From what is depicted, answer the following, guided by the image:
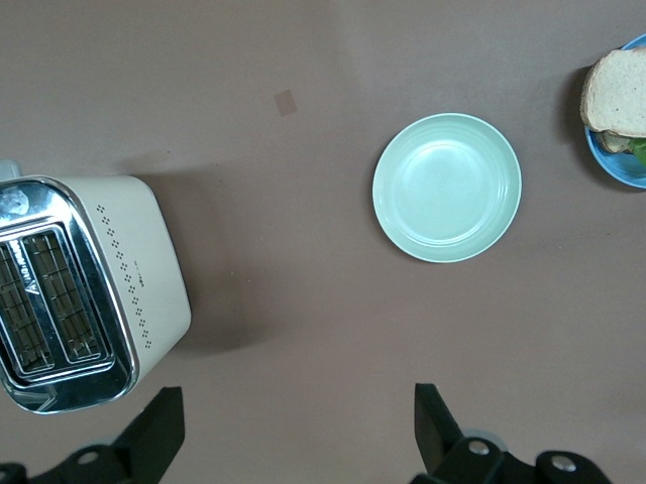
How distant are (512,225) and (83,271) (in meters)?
0.537

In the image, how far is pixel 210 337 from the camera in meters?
0.595

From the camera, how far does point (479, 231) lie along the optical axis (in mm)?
544

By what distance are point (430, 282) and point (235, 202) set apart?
305mm

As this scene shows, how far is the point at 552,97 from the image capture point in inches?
20.58

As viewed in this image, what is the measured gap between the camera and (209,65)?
0.523 metres

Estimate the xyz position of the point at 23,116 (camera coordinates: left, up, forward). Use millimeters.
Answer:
(421, 181, 540)

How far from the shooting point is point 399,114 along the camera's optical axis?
1.737 feet

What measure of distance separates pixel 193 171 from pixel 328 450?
0.481m

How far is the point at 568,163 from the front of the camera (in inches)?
21.15

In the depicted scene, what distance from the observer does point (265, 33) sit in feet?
1.686

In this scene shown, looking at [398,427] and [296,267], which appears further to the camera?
[398,427]

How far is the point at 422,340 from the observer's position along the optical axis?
0.589 meters

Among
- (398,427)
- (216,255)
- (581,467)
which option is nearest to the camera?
(581,467)

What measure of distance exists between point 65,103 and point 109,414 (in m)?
0.477

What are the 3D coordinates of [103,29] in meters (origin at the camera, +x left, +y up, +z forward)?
(0.297, 0.290, 0.517)
